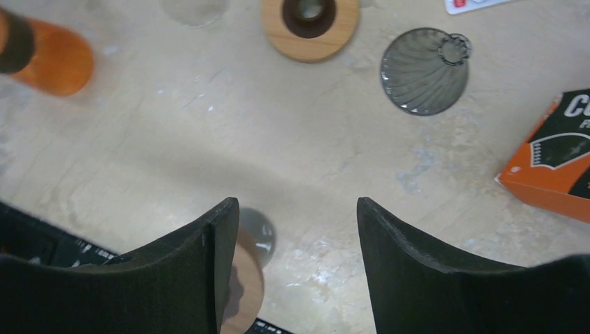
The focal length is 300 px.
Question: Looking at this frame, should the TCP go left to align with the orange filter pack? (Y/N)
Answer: N.

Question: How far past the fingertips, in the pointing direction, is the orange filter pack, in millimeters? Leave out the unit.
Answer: 113

